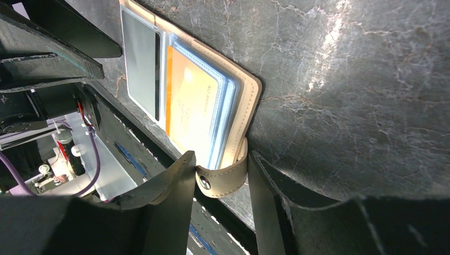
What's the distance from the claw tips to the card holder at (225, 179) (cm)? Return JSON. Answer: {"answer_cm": 1.9}
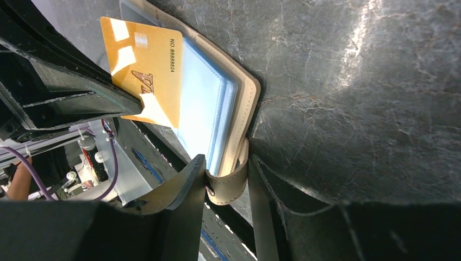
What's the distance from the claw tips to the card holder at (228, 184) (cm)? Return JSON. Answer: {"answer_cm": 1.7}
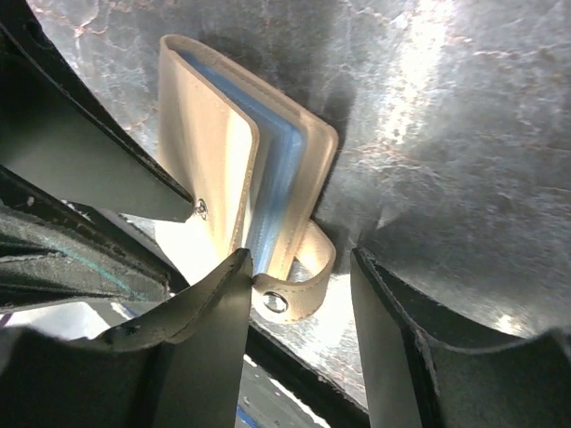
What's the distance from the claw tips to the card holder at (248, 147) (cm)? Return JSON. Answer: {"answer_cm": 4.8}
